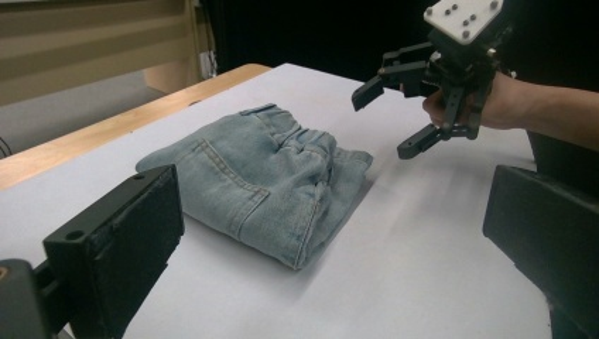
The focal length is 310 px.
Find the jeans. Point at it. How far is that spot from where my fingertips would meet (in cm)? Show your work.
Where the fingertips would meet: pixel (326, 175), depth ≈ 11.2 cm
Jeans: pixel (271, 180), depth ≈ 28.4 cm
Forward = object depth - fingertip depth = 28.4 - 11.2 = 17.2 cm
Right of the fingertips ≈ -3.5 cm
Down from the fingertips ≈ 0.8 cm
Total distance = sqrt(forward^2 + right^2 + down^2) = sqrt(17.2^2 + (-3.5)^2 + 0.8^2) = 17.6 cm
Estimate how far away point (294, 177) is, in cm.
26.5
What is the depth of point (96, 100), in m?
2.01
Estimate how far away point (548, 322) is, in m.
0.23
